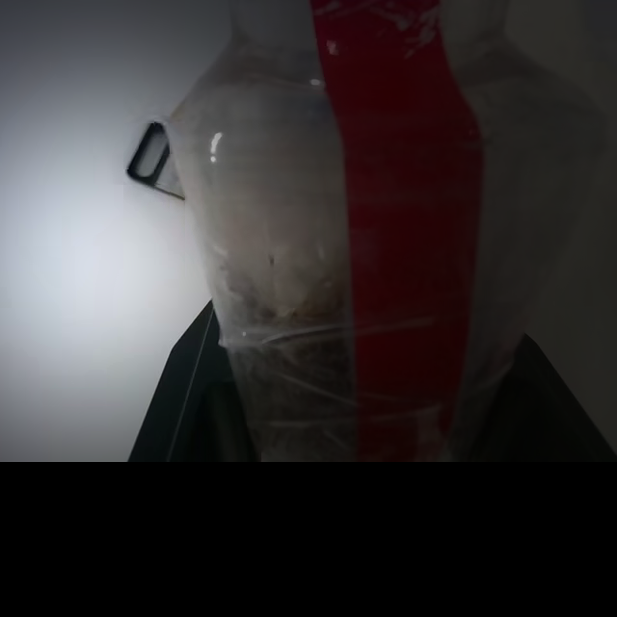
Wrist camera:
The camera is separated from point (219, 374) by 7 cm.
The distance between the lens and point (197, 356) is 7 cm.
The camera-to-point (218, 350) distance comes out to 7 cm.
